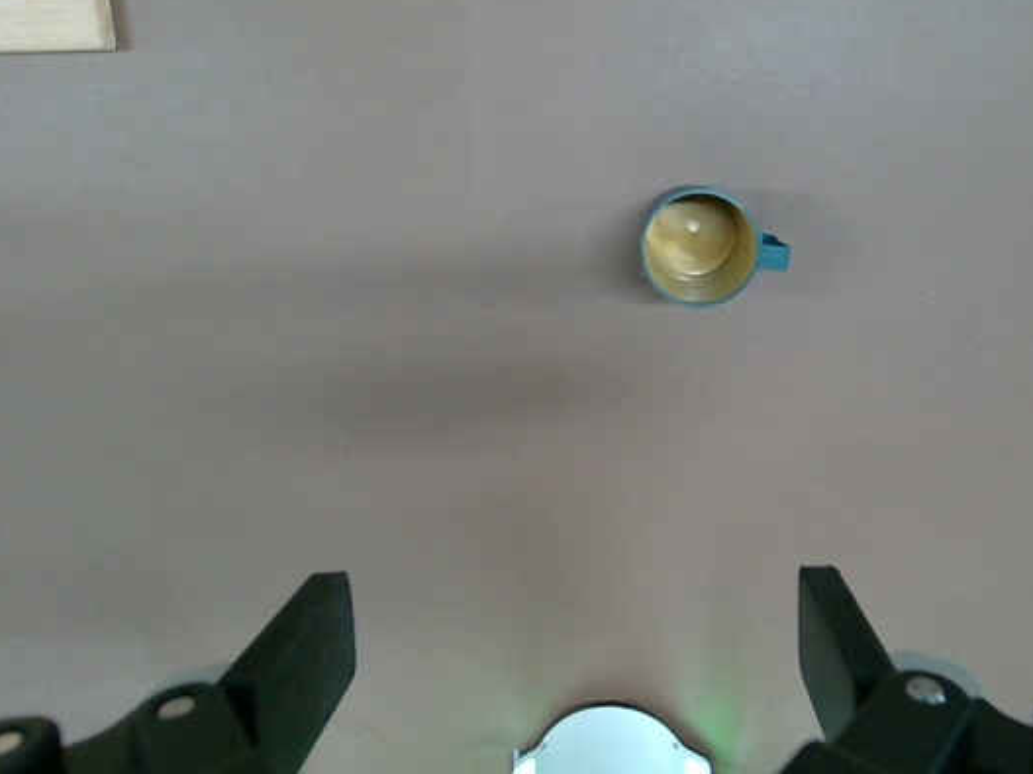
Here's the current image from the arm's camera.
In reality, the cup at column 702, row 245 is 3.8 in wide.
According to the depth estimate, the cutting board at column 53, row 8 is 23.0 in from the camera.
